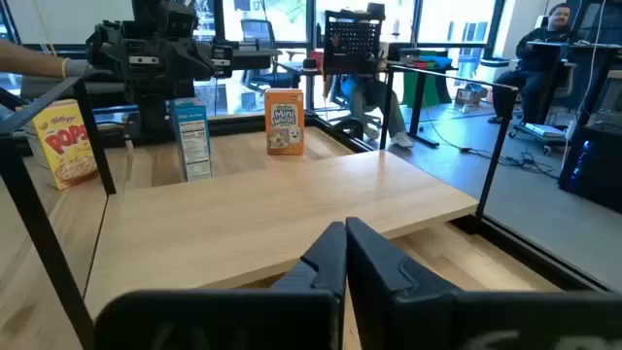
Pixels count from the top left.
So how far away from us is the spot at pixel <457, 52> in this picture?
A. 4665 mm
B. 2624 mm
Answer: A
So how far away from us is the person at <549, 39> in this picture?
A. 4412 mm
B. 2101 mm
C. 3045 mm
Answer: C
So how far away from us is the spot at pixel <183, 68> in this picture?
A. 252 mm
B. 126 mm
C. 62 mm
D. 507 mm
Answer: D
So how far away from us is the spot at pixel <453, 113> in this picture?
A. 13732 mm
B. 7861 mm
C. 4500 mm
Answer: C
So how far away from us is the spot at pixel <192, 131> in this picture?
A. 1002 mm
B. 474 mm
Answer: B
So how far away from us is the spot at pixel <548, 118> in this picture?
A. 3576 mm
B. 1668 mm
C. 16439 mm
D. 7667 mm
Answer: A
